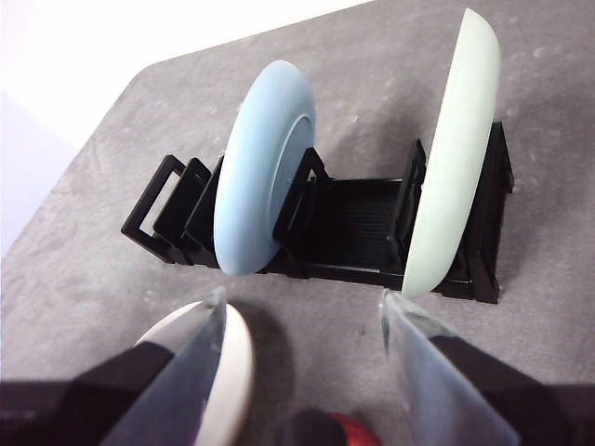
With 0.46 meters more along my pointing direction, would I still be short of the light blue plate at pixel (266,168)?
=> No
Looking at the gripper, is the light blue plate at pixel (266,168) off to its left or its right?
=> Left
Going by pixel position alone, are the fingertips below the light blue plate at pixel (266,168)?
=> Yes
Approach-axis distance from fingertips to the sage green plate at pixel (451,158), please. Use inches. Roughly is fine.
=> 4 inches
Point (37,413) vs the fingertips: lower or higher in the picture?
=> Lower
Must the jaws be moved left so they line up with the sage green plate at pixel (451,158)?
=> No
